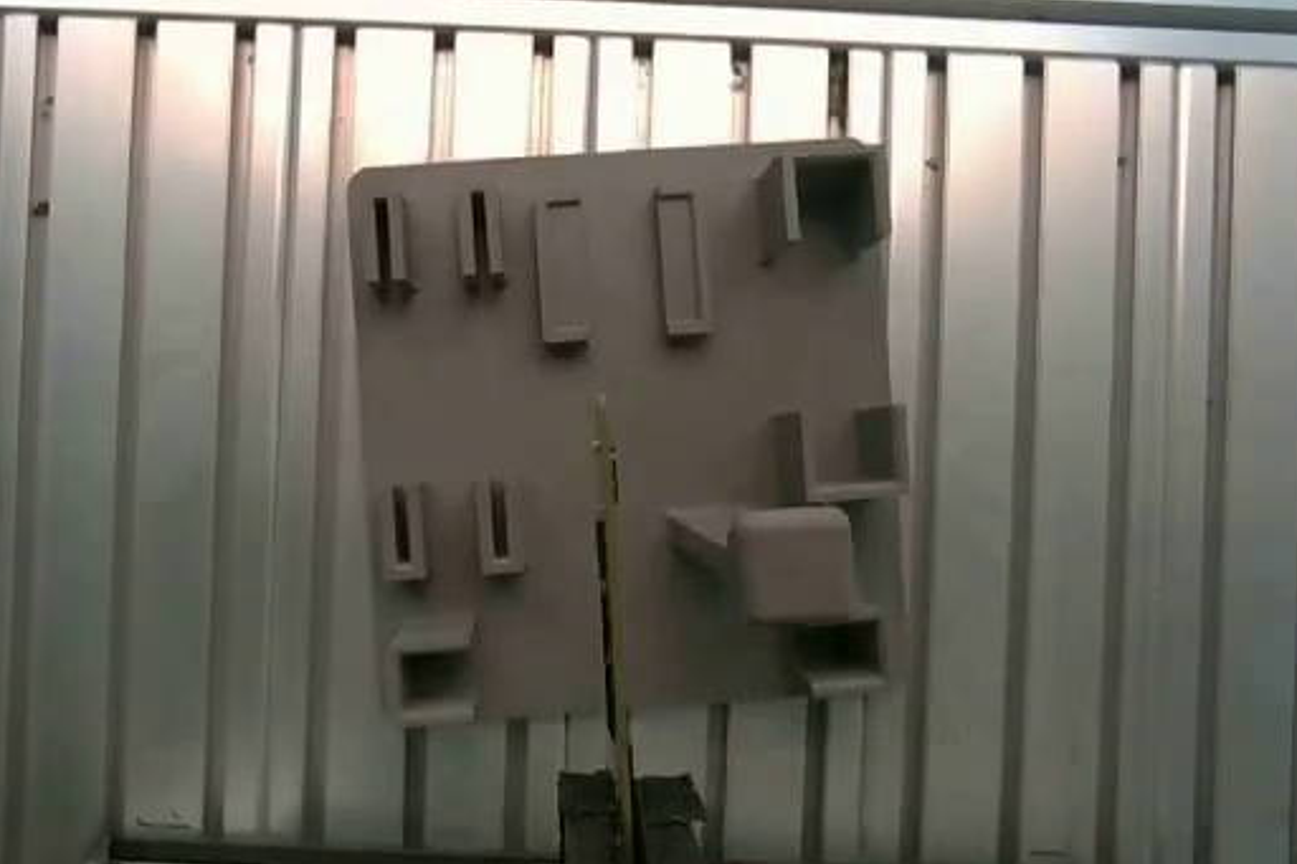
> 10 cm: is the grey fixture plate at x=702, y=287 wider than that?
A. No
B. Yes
B
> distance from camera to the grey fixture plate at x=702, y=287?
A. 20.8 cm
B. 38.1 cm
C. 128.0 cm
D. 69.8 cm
B
